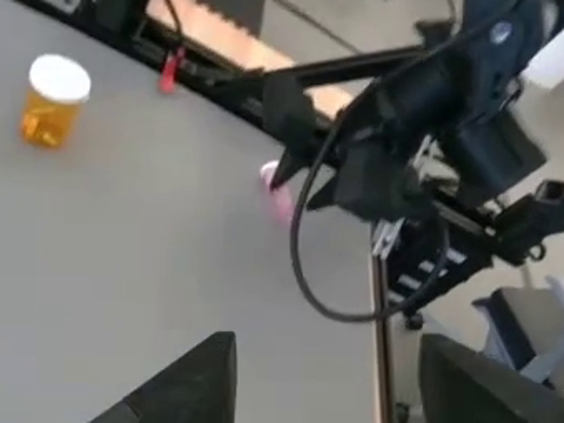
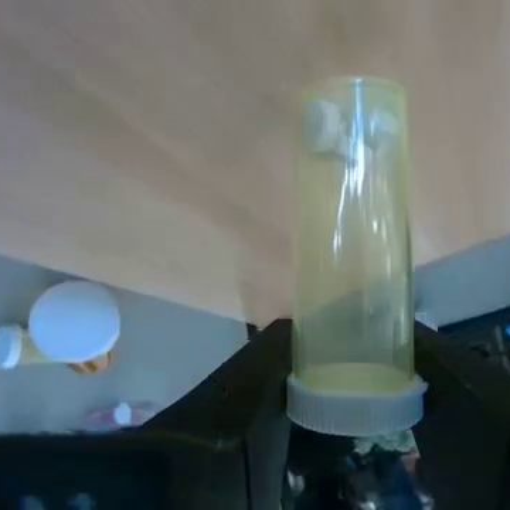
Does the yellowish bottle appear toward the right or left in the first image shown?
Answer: Left.
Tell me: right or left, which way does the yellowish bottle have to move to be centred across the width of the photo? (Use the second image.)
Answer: Left.
